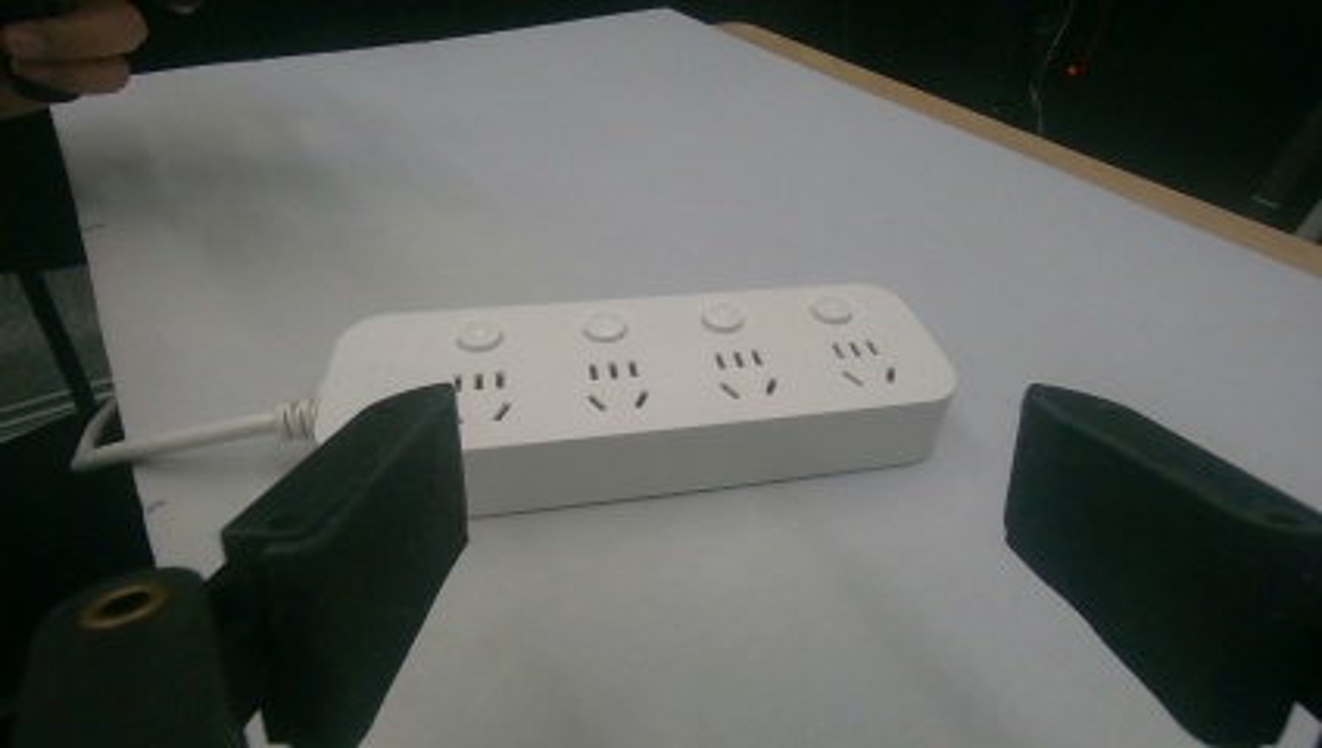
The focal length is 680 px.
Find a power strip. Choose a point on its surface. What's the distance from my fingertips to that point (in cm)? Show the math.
Where the fingertips would meet: at (713, 413), depth ≈ 11.2 cm
Power strip: at (634, 397), depth ≈ 20.9 cm
Ahead = object depth − fingertip depth = 20.9 − 11.2 = 9.7 cm
Right of the fingertips ≈ -1.7 cm
Down from the fingertips ≈ 0.1 cm
Total distance = √(ahead² + right² + down²) = √(9.7² + (-1.7)² + 0.1²) = 9.8 cm
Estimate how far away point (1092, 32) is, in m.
1.835
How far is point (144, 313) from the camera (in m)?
0.272
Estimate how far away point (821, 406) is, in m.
0.211
